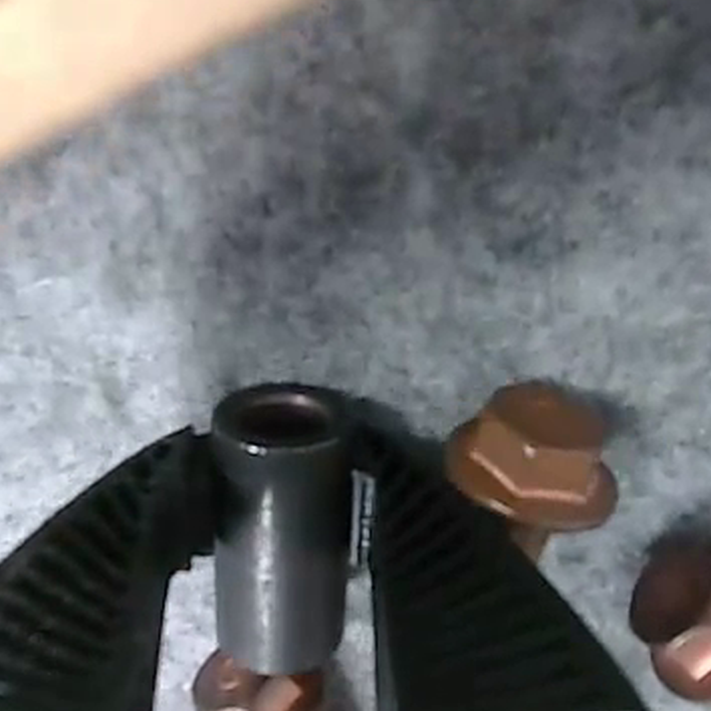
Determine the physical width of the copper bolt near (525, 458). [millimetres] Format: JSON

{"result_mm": 18}

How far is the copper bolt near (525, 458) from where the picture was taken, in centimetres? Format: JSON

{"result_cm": 9.8}

